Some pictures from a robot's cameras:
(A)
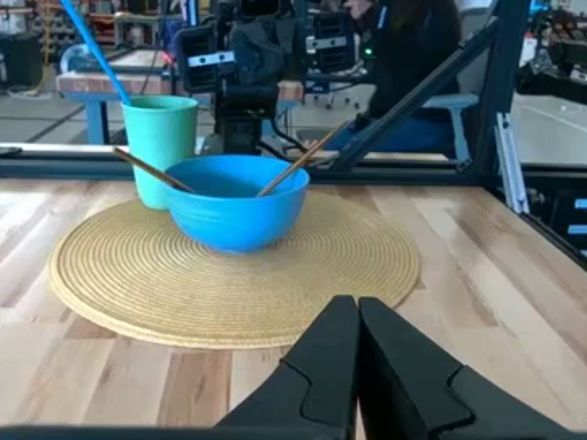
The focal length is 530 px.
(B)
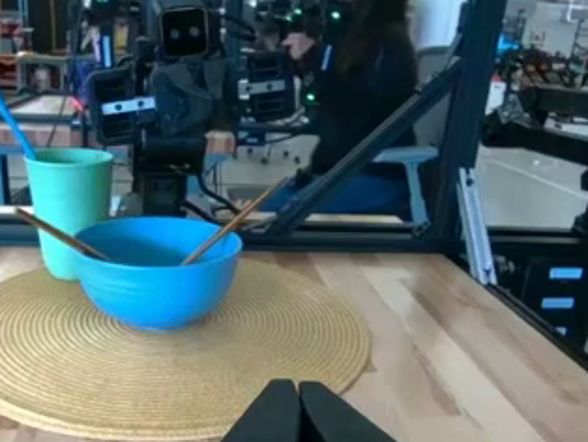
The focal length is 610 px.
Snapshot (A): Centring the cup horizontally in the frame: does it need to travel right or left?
Right
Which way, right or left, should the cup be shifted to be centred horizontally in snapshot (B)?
Right
